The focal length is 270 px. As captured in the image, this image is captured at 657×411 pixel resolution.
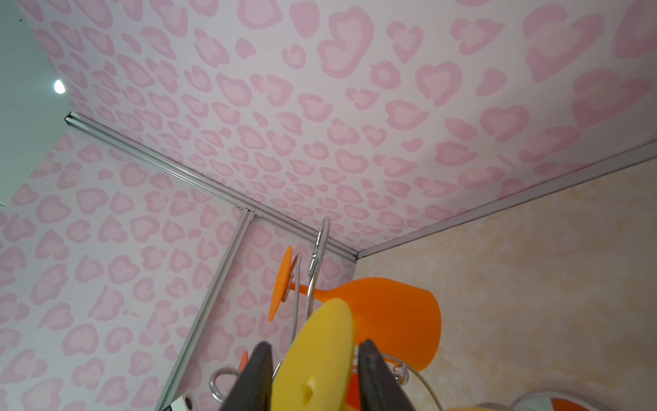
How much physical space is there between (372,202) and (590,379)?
441mm

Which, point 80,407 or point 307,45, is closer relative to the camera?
point 307,45

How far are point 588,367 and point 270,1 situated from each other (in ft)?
1.809

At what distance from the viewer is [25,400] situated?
0.549 metres

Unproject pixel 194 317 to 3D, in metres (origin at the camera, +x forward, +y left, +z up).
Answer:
(0.727, 0.375, -0.293)

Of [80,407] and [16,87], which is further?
[16,87]

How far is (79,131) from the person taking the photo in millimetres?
731

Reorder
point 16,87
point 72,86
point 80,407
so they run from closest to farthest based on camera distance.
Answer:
point 80,407 < point 72,86 < point 16,87

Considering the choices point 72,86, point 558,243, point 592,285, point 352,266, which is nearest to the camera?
point 592,285

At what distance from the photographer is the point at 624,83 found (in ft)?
1.035

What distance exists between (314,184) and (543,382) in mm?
513

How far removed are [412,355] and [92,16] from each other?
705 millimetres

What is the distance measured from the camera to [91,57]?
535mm

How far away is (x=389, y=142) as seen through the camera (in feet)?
1.613

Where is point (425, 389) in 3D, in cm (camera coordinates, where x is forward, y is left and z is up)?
(47.4, -16.4, -29.5)

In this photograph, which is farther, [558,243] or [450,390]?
[450,390]

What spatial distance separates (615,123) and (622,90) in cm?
4.6

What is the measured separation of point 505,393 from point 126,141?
39.26 inches

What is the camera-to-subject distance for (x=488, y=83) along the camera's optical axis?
1.174ft

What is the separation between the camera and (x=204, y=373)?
703mm

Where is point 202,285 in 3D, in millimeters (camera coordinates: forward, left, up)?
(757, 368, -217)

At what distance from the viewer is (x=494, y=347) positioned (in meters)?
0.404

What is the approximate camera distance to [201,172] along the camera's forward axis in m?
0.806
